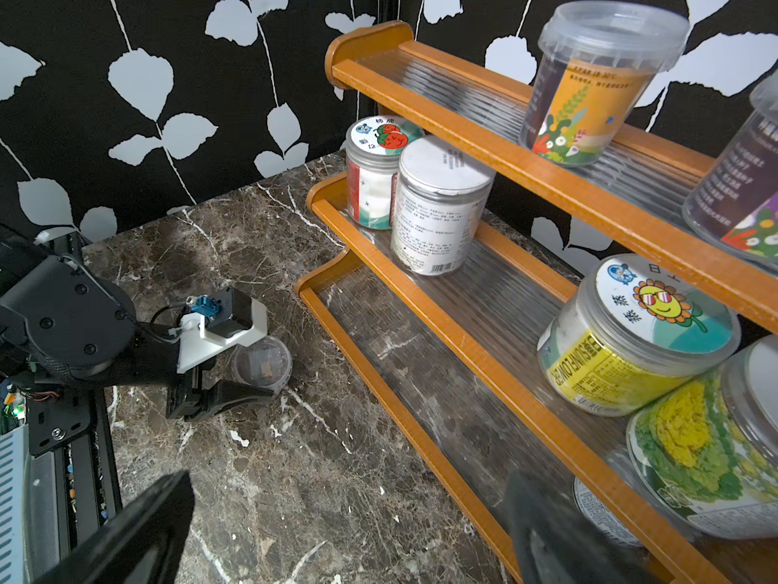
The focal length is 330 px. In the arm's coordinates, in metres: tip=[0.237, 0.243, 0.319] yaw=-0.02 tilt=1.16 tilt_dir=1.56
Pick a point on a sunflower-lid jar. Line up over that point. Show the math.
Sunflower-lid jar: at (642, 331)
Where the gripper would land: (353, 564)
Gap right in the image ~ 0.179 m
Gap up in the image ~ 0.095 m
Image right, in the arm's axes = (cos(yaw), sin(yaw)) = (cos(-0.02), sin(-0.02)) = (1.000, -0.020)
Image up, in the arm's axes = (-sin(yaw), cos(yaw)) = (0.020, 1.000)
Move = gap right * image right + gap up * image up = 0.179 * (1.000, -0.020) + 0.095 * (0.020, 1.000) = (0.181, 0.091) m
New position = tip + move = (0.237, 0.243) + (0.181, 0.091) = (0.418, 0.334) m
Distance to move = sqrt(0.181**2 + 0.091**2) = 0.203 m
Already lined up (within 0.02 m)? 0.203 >= 0.02, so no
